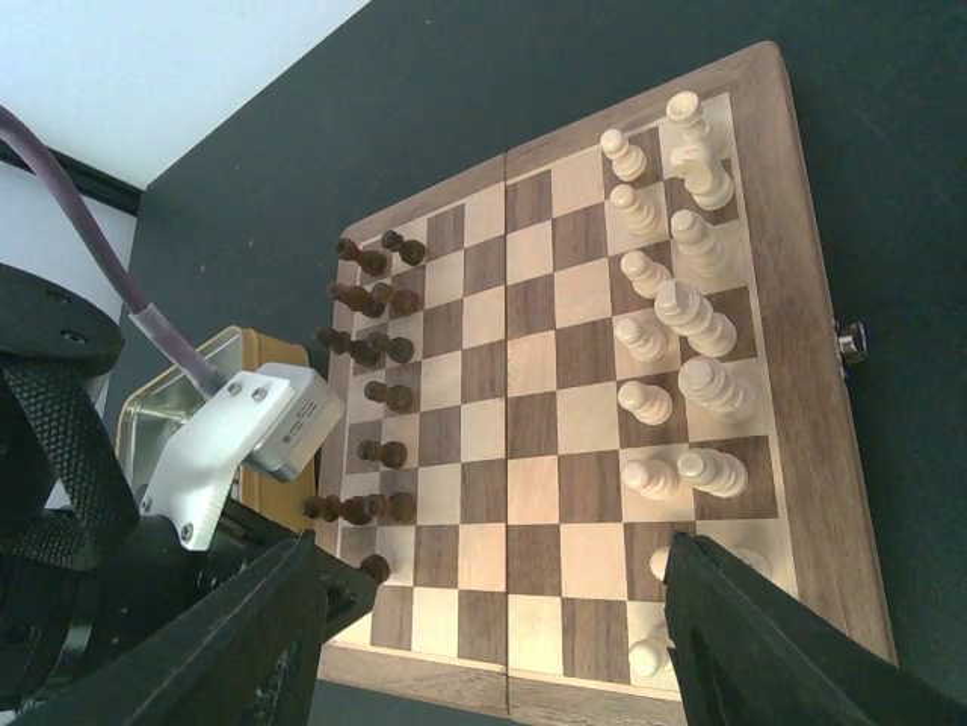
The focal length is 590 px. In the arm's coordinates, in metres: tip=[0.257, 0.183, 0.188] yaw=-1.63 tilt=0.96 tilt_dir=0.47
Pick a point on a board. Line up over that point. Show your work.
Board: pixel (522, 589)
Going straight down, the gripper lands at: (741, 570)
Gap right in the image: about -0.094 m
Gap up in the image: about -0.008 m
Image right, in the arm's axes = (cos(yaw), sin(yaw)) = (cos(-1.63), sin(-1.63)) = (-0.059, -0.998)
Image up, in the arm's axes = (-sin(yaw), cos(yaw)) = (0.998, -0.059)
Move = gap right * image right + gap up * image up = -0.094 * (-0.059, -0.998) + (-0.008) * (0.998, -0.059) = (-0.002, 0.094) m
New position = tip + move = (0.257, 0.183) + (-0.002, 0.094) = (0.255, 0.277) m
Length of the move = sqrt((-0.002)^2 + 0.094^2) = 0.094 m
Lined up before moving (within 0.02 m)? 0.094 >= 0.02, so no
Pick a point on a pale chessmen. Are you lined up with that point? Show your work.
Pale chessmen: pixel (629, 162)
Going straight down, the gripper lands at: (741, 570)
Gap right in the image: about -0.023 m
Gap up in the image: about 0.180 m
Image right, in the arm's axes = (cos(yaw), sin(yaw)) = (cos(-1.63), sin(-1.63)) = (-0.059, -0.998)
Image up, in the arm's axes = (-sin(yaw), cos(yaw)) = (0.998, -0.059)
Move = gap right * image right + gap up * image up = -0.023 * (-0.059, -0.998) + 0.180 * (0.998, -0.059) = (0.181, 0.012) m
New position = tip + move = (0.257, 0.183) + (0.181, 0.012) = (0.438, 0.195) m
Length of the move = sqrt(0.181^2 + 0.012^2) = 0.181 m
Lined up (within 0.02 m)? 0.181 >= 0.02, so no
